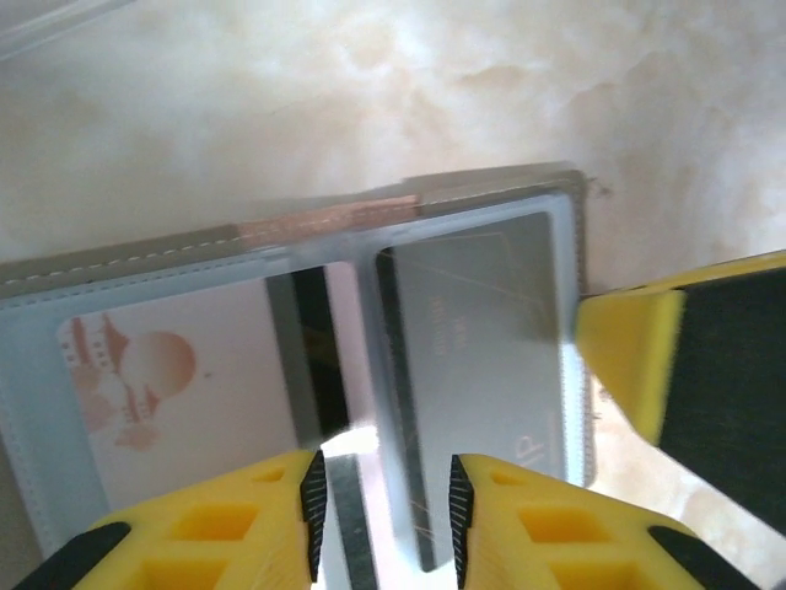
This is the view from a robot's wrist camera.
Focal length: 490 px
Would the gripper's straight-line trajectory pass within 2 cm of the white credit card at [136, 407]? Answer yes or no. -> No
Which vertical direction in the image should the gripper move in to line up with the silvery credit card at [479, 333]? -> Up
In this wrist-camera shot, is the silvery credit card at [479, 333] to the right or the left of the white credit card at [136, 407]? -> Right
